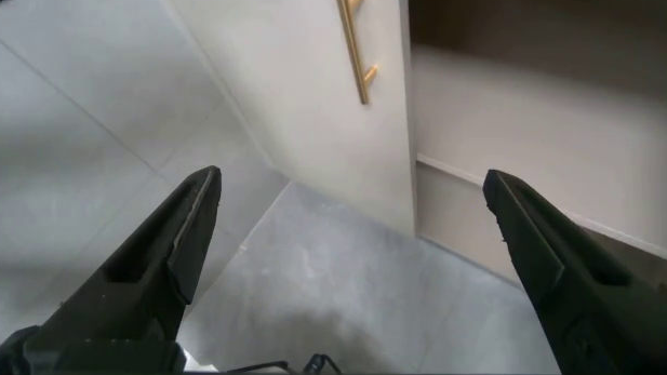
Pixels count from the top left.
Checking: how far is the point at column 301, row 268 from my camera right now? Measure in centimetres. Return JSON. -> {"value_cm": 88.8}
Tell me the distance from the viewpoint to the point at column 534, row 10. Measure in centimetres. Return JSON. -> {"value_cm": 60.7}
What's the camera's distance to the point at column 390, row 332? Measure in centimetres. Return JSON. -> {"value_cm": 76.3}
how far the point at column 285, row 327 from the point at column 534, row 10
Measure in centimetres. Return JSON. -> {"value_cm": 81.8}
